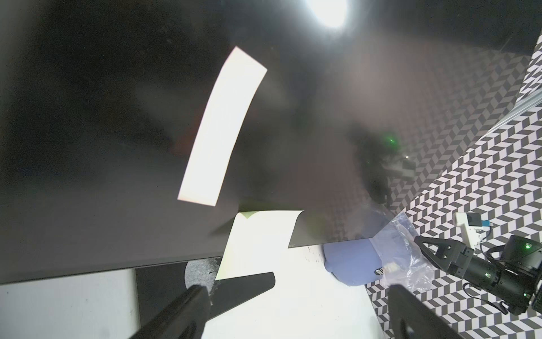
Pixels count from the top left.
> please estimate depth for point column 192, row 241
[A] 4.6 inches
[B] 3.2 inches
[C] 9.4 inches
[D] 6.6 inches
D
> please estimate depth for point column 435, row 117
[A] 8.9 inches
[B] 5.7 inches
A
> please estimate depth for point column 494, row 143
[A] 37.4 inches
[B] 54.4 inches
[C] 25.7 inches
C
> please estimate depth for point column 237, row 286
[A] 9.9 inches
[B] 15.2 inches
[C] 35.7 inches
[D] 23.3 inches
B
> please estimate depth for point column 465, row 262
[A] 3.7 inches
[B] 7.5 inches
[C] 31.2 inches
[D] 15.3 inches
D
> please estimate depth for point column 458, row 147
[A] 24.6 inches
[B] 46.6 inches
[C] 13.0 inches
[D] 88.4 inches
C
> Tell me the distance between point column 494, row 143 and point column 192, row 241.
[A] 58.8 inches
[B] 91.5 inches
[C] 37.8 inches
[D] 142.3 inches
C
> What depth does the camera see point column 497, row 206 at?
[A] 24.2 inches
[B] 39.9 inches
A
